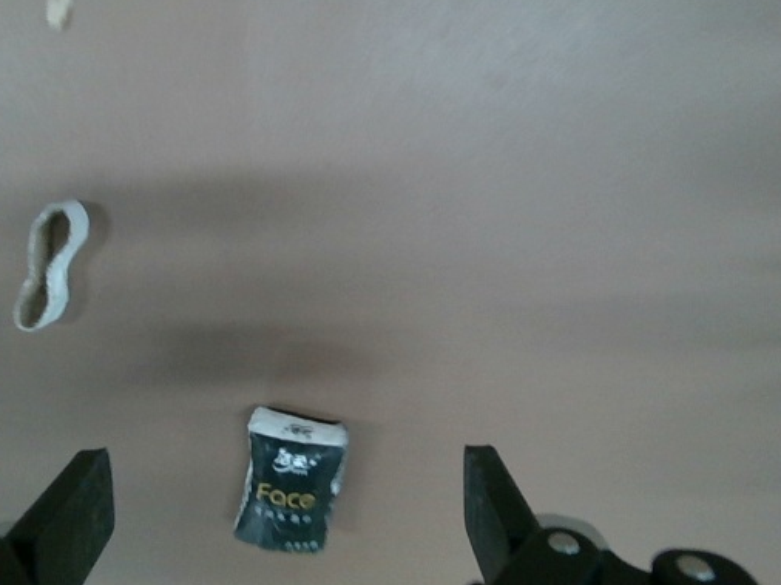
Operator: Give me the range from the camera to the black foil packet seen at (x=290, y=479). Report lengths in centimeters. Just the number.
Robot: 32.3
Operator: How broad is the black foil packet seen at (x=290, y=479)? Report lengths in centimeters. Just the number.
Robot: 5.2
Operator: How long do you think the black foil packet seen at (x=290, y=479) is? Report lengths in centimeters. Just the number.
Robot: 7.7
